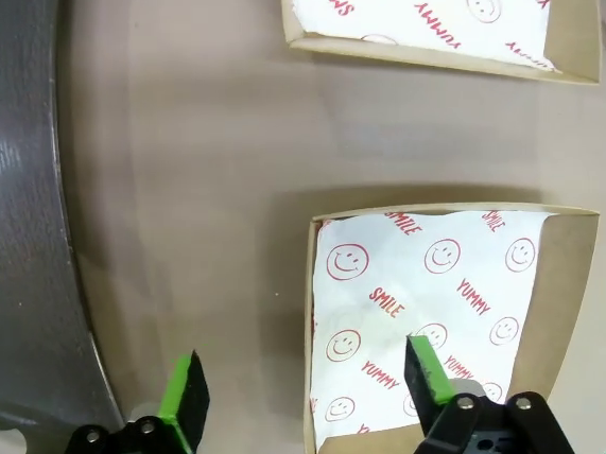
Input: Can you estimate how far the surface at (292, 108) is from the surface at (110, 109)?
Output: My estimate is 76 millimeters.
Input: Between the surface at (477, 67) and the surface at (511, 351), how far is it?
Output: I get 156 millimeters.
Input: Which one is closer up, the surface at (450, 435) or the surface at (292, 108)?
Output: the surface at (450, 435)
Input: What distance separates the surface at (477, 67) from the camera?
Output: It's about 131 millimeters away.
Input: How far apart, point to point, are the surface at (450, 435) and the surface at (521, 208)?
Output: It comes to 113 millimeters.
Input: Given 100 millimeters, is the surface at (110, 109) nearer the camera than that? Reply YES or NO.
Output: NO
